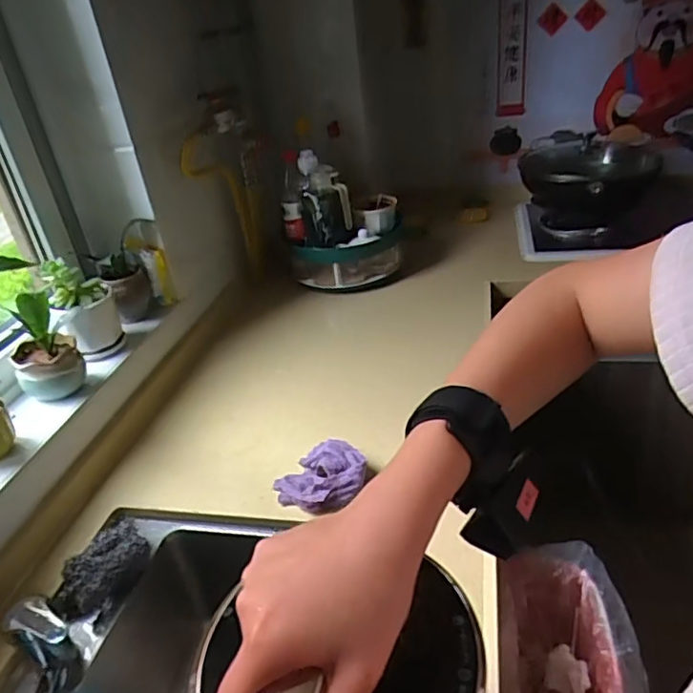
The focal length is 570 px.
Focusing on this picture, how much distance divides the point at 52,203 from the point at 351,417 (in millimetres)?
639

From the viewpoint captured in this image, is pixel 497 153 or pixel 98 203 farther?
pixel 497 153

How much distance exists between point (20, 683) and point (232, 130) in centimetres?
102.9

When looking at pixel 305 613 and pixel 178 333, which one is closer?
pixel 305 613

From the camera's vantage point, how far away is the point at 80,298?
936 mm

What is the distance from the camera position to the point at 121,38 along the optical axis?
1228 mm

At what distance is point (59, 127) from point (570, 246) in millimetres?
1197

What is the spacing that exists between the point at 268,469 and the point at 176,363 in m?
0.453

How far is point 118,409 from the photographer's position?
1023 millimetres

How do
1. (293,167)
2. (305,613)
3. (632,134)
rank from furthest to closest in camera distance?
(632,134) > (293,167) > (305,613)

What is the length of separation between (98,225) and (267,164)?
1.271 ft

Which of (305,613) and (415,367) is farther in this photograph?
(415,367)

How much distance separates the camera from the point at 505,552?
327mm

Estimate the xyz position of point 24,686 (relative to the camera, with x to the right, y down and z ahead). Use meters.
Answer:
(-0.353, 0.373, 0.622)

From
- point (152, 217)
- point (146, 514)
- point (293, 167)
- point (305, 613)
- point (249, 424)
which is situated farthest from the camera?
point (293, 167)

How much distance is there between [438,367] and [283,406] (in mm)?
478

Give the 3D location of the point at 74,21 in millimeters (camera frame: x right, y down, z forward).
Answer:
(-429, -514, 898)

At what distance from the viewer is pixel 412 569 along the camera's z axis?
279 millimetres

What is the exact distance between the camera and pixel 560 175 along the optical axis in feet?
4.763

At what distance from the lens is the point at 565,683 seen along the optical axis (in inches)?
27.57

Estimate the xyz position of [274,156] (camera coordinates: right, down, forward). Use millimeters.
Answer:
(-156, -412, 1228)

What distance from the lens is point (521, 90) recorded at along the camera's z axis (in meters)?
1.938

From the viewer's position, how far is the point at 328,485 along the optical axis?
748 millimetres
